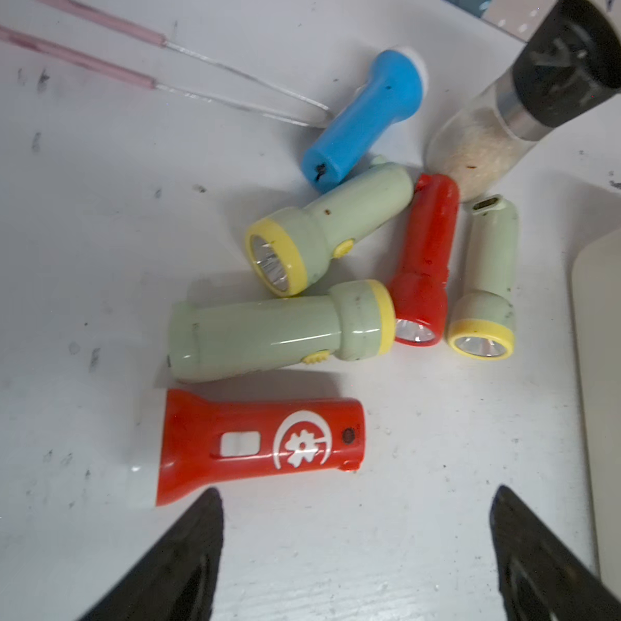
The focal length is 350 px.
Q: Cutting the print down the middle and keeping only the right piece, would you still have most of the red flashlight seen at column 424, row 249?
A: yes
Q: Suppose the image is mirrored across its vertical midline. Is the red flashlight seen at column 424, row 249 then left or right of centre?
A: left
